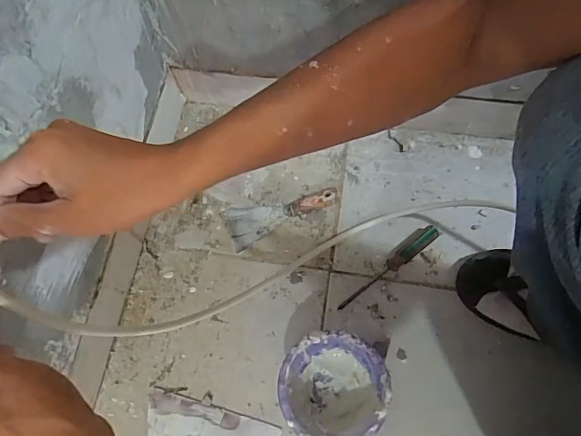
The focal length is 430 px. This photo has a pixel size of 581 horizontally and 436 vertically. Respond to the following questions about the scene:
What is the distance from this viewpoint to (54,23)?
15.45 inches

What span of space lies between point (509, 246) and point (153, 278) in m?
0.514

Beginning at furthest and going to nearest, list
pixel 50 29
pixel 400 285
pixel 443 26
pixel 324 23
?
pixel 400 285 → pixel 324 23 → pixel 50 29 → pixel 443 26

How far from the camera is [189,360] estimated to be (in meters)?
0.585

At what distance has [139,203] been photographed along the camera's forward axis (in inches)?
11.21

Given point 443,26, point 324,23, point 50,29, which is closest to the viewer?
point 443,26

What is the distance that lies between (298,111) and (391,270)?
0.366 meters

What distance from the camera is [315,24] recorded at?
21.26 inches

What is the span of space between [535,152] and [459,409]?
1.290 ft

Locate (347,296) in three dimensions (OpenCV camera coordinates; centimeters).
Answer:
(7.9, 11.0, 60.5)

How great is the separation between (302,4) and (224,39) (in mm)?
129

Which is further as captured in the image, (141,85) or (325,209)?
(325,209)

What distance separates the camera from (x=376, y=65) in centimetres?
31.2

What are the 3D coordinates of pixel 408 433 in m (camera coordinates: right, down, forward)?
(0.145, 0.265, 0.533)

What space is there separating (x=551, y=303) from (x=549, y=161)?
0.284m

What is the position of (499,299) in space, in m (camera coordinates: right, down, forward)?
(0.267, 0.104, 0.553)

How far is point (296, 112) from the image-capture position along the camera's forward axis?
12.06 inches

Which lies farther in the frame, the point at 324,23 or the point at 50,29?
the point at 324,23

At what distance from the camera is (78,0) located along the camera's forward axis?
1.375 feet

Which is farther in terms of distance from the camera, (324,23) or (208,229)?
(208,229)

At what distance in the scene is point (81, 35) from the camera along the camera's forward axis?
432mm

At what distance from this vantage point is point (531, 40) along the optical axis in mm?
268

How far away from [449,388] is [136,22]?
606 mm
